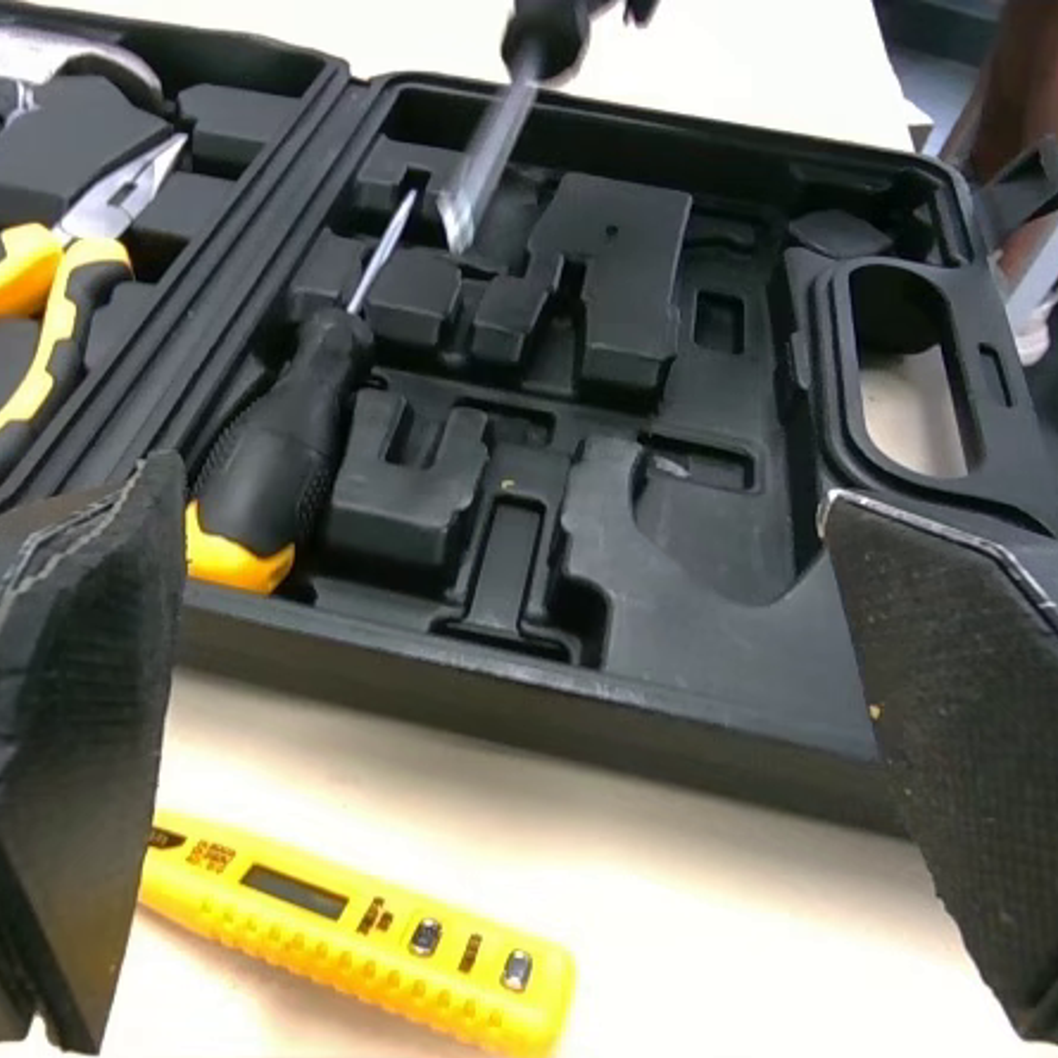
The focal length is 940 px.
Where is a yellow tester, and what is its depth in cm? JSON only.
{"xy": [353, 916], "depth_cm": 15.5}
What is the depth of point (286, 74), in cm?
31.4
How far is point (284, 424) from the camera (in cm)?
19.7
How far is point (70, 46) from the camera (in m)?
0.308
